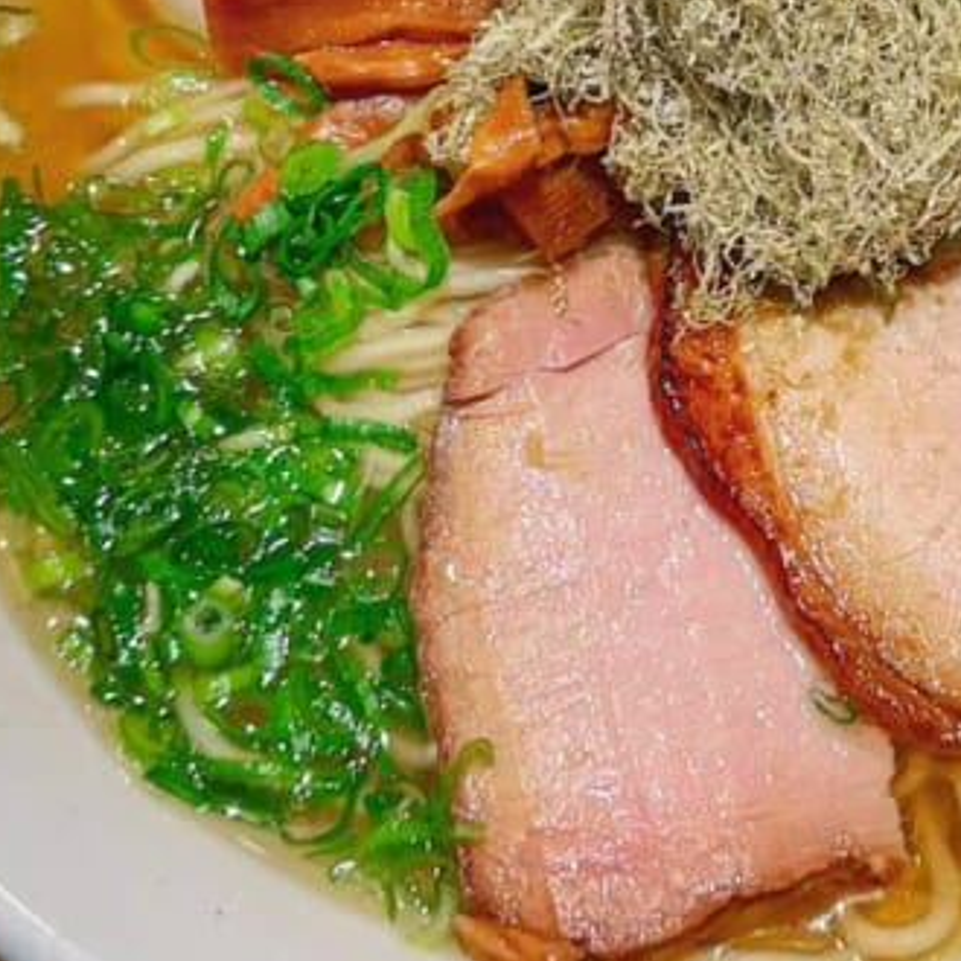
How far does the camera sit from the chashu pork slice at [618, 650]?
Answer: 29.4 centimeters
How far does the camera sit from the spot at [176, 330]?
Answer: 31.1 centimeters
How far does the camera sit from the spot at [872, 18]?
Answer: 30.2 centimeters
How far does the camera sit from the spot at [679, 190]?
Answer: 30.6 centimeters
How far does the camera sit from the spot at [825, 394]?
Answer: 30.4 centimeters
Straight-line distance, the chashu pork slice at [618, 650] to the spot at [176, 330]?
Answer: 6.0 centimeters
